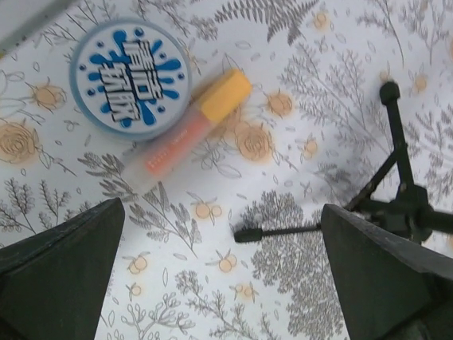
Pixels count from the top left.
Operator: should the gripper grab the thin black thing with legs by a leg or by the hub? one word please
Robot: leg
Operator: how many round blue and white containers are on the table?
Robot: there's one.
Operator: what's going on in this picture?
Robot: a gripper's dark fingers are over a floral-patterned surface with a round blue and white container, an orange-ended stick-like item and a black tripod-like object on it.
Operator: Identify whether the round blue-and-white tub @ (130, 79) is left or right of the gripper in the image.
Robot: Left, judging by the image.
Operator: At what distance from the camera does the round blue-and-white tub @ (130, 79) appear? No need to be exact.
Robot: About 18 cm from the camera.
